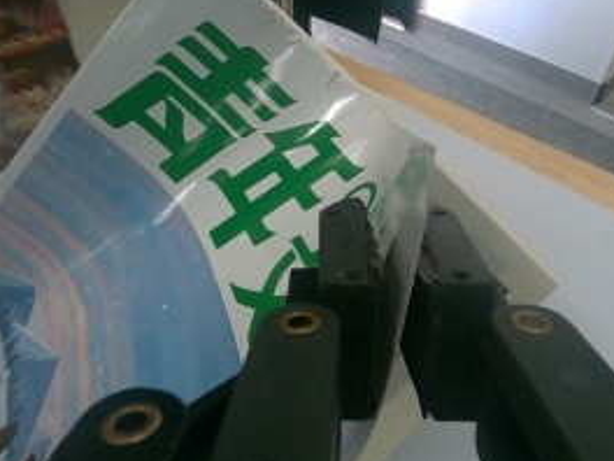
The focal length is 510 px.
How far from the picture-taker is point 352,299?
0.254ft

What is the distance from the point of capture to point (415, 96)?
469 millimetres

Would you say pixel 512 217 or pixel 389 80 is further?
pixel 389 80

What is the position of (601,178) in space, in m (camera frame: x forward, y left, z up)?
(0.390, -0.237, 0.042)

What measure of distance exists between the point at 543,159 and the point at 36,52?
384mm

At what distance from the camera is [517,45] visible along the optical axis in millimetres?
1664

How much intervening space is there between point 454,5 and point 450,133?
5.255ft

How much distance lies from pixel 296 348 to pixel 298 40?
11.9 centimetres

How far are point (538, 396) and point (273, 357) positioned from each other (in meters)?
0.032

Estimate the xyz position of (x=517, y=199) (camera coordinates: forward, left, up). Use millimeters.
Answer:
(348, -149, 22)

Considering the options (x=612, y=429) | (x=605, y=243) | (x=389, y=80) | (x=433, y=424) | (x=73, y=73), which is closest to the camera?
(x=612, y=429)

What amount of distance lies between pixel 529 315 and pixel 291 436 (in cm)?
3.8

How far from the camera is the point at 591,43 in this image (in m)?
1.490

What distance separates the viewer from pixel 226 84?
0.160 meters

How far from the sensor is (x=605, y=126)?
1.511m

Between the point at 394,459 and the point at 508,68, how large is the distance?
5.748ft

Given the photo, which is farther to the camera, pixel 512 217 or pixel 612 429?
pixel 512 217

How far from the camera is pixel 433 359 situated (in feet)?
0.250

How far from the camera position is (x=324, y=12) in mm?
1553

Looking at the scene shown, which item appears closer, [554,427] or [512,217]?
[554,427]

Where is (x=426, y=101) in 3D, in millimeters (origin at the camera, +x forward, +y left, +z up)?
(463, -112, 121)

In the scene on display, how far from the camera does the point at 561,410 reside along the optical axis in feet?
0.173

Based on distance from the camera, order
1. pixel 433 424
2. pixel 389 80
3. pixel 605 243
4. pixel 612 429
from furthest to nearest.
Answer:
1. pixel 389 80
2. pixel 605 243
3. pixel 433 424
4. pixel 612 429
